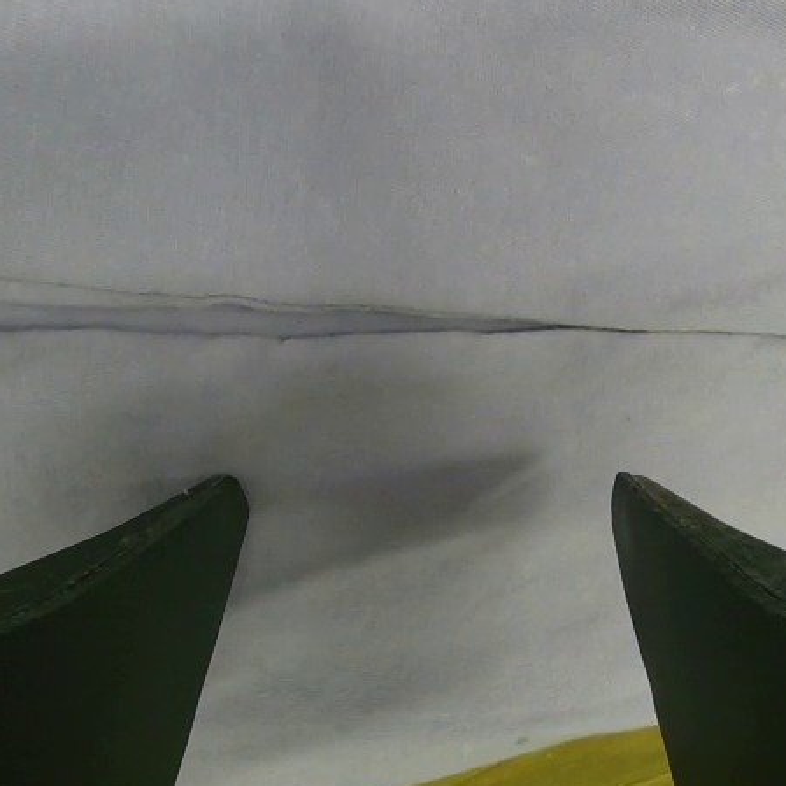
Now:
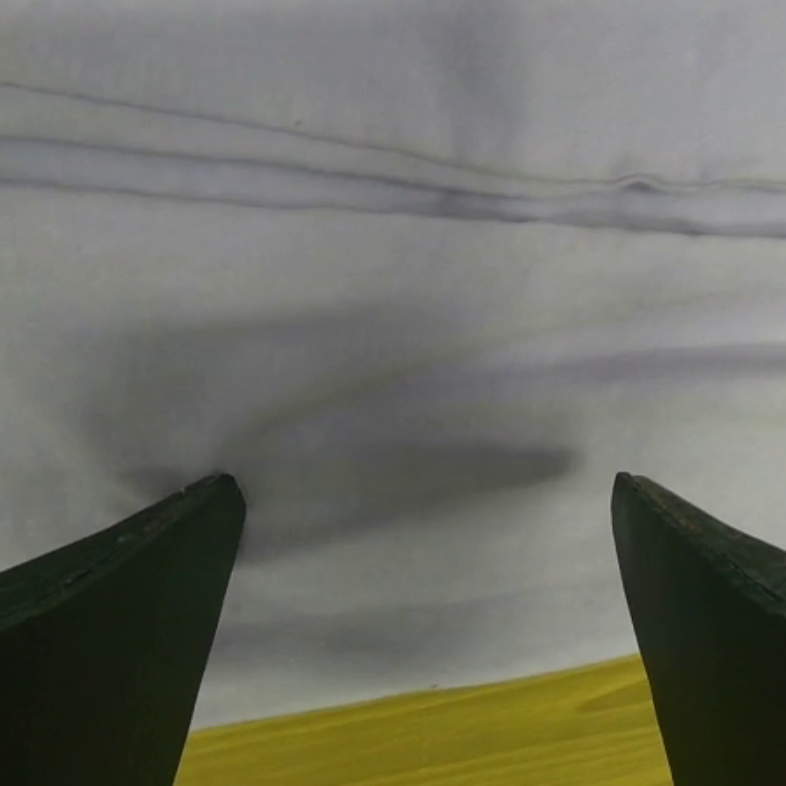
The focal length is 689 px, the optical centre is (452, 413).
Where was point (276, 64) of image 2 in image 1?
hidden
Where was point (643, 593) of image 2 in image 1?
on the gripper
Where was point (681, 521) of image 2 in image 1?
on the gripper
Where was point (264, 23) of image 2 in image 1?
out of view
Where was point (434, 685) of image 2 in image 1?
out of view
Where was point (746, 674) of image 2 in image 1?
on the gripper
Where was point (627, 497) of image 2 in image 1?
on the gripper
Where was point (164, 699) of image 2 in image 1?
on the gripper
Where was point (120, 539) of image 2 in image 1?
on the gripper
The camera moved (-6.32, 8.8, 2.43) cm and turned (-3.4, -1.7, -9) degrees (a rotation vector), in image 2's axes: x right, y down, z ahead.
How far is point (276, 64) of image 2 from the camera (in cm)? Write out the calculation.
In image 1: hidden, so can't triangulate
Estimated depth ≈ 12.4 cm
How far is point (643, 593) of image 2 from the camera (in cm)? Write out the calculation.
In image 1: it moves with the camera, so can't triangulate
Estimated depth ≈ 13.2 cm
